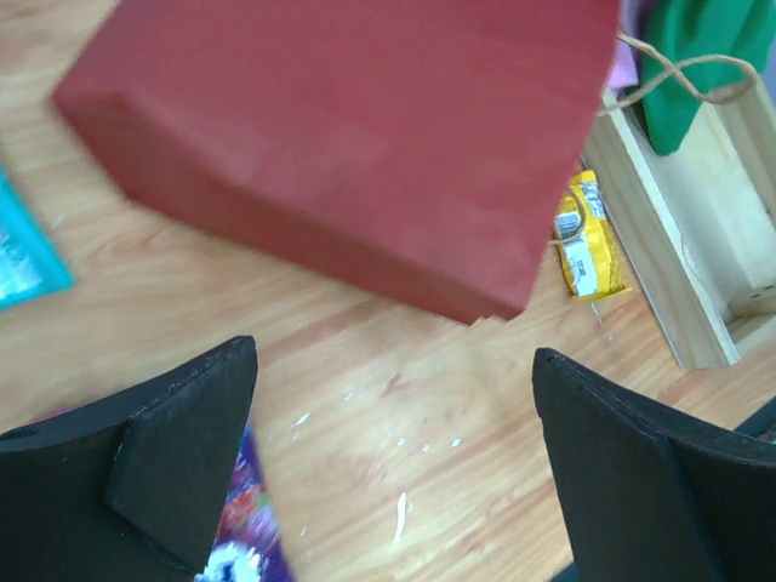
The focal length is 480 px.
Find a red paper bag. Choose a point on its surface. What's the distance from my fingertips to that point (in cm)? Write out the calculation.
Where the fingertips would meet: at (393, 354), depth ~ 14.9 cm
Red paper bag: at (389, 144), depth ~ 25.0 cm
Ahead = object depth - fingertip depth = 25.0 - 14.9 = 10.1 cm
Right of the fingertips ~ -0.2 cm
Down from the fingertips ~ -9.8 cm
Distance = sqrt(ahead**2 + right**2 + down**2) = sqrt(10.1**2 + (-0.2)**2 + (-9.8)**2) = 14.1 cm
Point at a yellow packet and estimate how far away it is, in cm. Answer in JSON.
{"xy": [591, 261], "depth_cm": 43.6}
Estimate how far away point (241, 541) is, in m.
0.31
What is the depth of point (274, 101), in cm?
25.0
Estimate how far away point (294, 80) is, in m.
0.25
